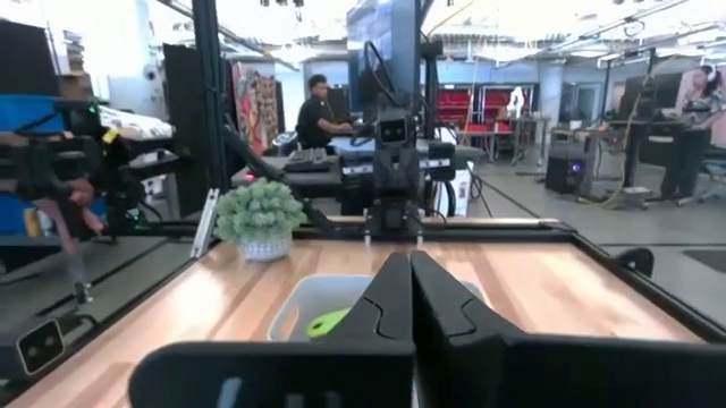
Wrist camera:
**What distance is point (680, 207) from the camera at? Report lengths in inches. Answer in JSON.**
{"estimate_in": 167.5}

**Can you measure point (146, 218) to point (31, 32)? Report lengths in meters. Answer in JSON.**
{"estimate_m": 2.802}

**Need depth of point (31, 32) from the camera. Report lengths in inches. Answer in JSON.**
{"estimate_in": 101.0}

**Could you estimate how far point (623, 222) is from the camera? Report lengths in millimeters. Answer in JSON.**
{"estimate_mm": 3740}

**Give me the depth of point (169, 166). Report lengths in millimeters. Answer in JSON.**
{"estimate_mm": 850}

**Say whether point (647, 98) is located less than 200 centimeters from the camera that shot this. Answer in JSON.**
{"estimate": false}

